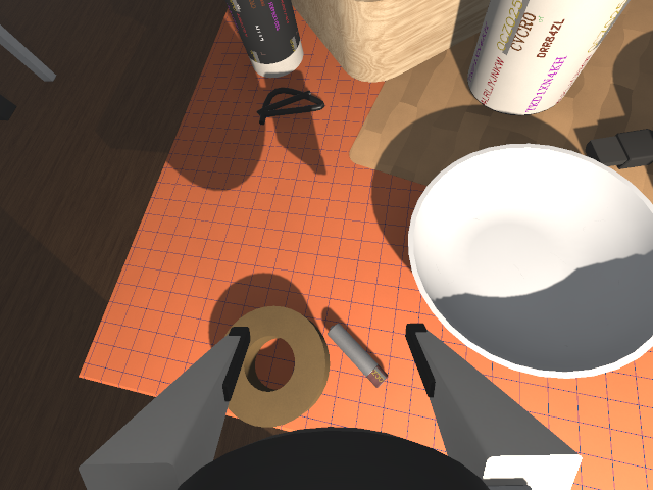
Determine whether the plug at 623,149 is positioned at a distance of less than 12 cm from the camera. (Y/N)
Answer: N
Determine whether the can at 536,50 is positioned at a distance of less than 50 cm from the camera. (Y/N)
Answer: Y
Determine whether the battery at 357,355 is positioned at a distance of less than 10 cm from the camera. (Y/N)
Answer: N
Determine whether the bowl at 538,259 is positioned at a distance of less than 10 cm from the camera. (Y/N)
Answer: N
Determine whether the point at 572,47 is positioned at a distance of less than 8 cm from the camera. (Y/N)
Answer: N
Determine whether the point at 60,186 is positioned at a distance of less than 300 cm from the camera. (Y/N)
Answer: Y
